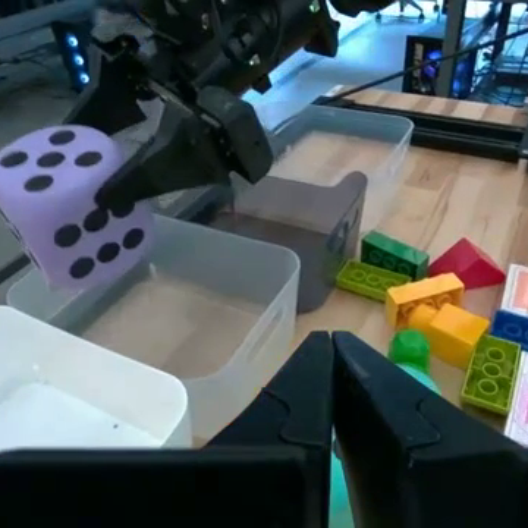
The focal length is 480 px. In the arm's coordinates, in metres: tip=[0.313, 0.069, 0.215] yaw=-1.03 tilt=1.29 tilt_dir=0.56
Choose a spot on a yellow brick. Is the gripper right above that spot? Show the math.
Yellow brick: at (437, 292)
Where the gripper would land: below the image
Offset right in the image ≈ 0.100 m
Offset up in the image ≈ 0.230 m
Image right, in the arm's axes = (cos(yaw), sin(yaw)) = (cos(-1.03), sin(-1.03)) = (0.515, -0.857)
Image up, in the arm's axes = (-sin(yaw), cos(yaw)) = (0.857, 0.515)
Move = offset right × image right + offset up × image up = 0.100 × (0.515, -0.857) + 0.230 × (0.857, 0.515) = (0.249, 0.033) m
Target = tip + move = (0.313, 0.069) + (0.249, 0.033) = (0.562, 0.102) m
Length of the move = √(0.249² + 0.033²) = 0.251 m
Lined up (within 0.02 m)? 0.251 ≥ 0.02, so no
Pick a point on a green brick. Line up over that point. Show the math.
Green brick: at (489, 376)
Where the gripper would land: below the image
Offset right in the image ≈ 0.119 m
Offset up in the image ≈ 0.151 m
Image right, in the arm's axes = (cos(yaw), sin(yaw)) = (cos(-1.03), sin(-1.03)) = (0.515, -0.857)
Image up, in the arm's axes = (-sin(yaw), cos(yaw)) = (0.857, 0.515)
Move = offset right × image right + offset up × image up = 0.119 × (0.515, -0.857) + 0.151 × (0.857, 0.515) = (0.191, -0.024) m
Target = tip + move = (0.313, 0.069) + (0.191, -0.024) = (0.504, 0.045) m
Length of the move = √(0.191² + (-0.024)²) = 0.193 m
Lined up before the move (within 0.02 m)? 0.193 ≥ 0.02, so no
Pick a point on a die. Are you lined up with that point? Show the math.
Die: at (85, 241)
Where the gripper would land: below the image
Offset right in the image ≈ -0.144 m
Offset up in the image ≈ 0.170 m
Image right, in the arm's axes = (cos(yaw), sin(yaw)) = (cos(-1.03), sin(-1.03)) = (0.515, -0.857)
Image up, in the arm's axes = (-sin(yaw), cos(yaw)) = (0.857, 0.515)
Move = offset right × image right + offset up × image up = -0.144 × (0.515, -0.857) + 0.170 × (0.857, 0.515) = (0.072, 0.211) m
Target = tip + move = (0.313, 0.069) + (0.072, 0.211) = (0.385, 0.280) m
Length of the move = √(0.072² + 0.211²) = 0.223 m
Lined up (within 0.02 m)? 0.223 ≥ 0.02, so no
